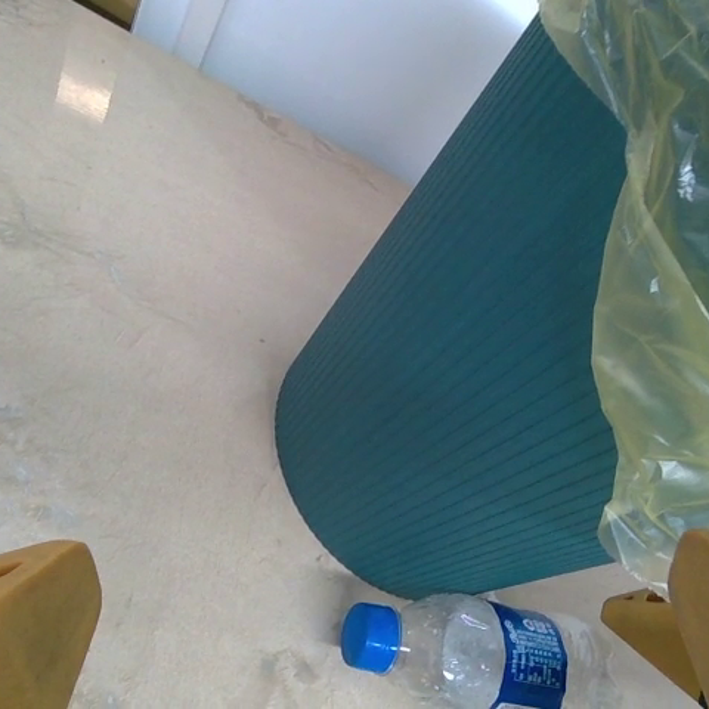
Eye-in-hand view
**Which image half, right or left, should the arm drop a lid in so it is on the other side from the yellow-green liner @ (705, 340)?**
Left.

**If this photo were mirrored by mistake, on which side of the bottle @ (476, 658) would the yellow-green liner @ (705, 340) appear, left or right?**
Left.

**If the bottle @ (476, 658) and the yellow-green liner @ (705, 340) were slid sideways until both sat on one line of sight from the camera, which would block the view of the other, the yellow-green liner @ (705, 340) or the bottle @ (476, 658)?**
The yellow-green liner.

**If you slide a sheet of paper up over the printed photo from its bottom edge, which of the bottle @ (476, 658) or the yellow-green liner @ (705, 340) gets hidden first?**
The bottle.

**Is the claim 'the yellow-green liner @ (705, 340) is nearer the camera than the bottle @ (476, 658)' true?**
Yes.

